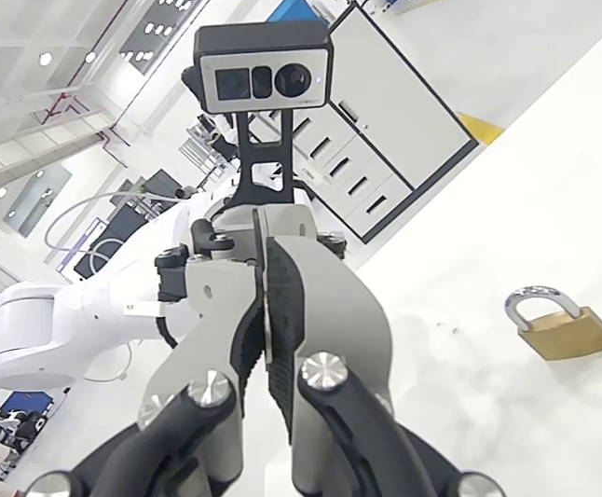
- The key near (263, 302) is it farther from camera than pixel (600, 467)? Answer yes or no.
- no
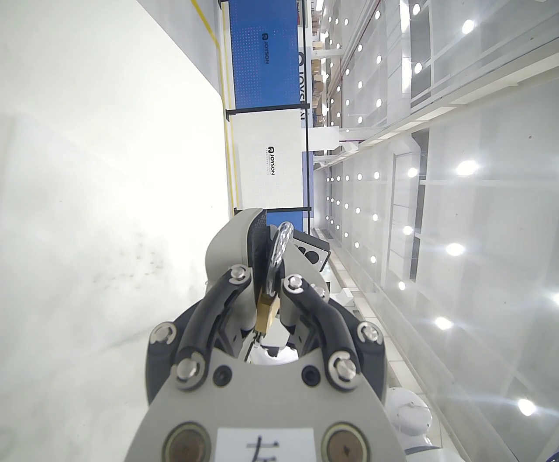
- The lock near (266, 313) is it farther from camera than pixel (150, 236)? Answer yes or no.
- no
